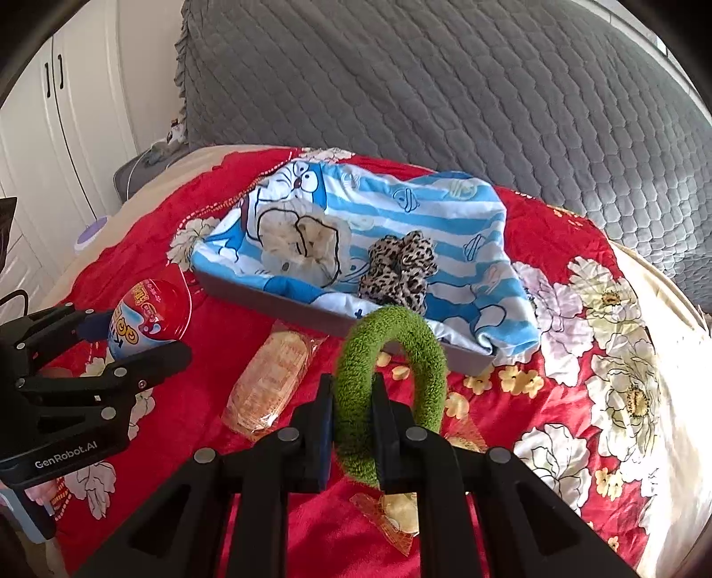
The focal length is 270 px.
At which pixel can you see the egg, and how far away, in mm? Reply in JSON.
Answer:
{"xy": [143, 316], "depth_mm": 115}

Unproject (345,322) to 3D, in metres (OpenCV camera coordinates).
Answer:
(-0.007, 0.009, 0.218)

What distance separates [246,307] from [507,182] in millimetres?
547

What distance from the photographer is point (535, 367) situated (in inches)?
7.92

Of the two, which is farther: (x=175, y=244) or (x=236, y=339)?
(x=175, y=244)

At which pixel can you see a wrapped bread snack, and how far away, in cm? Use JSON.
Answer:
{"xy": [272, 378], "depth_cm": 19.4}

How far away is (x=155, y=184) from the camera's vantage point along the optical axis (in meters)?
0.466

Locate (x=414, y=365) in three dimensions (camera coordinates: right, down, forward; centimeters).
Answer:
(3.0, 2.7, 13.0)

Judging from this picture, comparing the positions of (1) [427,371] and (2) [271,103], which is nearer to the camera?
(1) [427,371]

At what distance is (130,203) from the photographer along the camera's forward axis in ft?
1.400

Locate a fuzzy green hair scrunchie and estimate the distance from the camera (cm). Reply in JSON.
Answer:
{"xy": [392, 351], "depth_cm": 22.7}

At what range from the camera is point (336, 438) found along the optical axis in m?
0.097

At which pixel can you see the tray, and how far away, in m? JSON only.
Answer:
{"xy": [276, 307], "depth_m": 0.238}

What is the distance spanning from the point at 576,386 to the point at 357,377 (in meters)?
0.230

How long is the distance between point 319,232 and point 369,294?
0.088 metres

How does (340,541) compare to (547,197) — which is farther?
(547,197)

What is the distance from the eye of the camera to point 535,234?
32.6 cm

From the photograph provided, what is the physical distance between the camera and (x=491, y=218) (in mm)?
286

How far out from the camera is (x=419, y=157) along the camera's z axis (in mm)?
500

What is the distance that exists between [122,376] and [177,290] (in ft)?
0.206

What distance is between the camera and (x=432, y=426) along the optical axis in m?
0.113
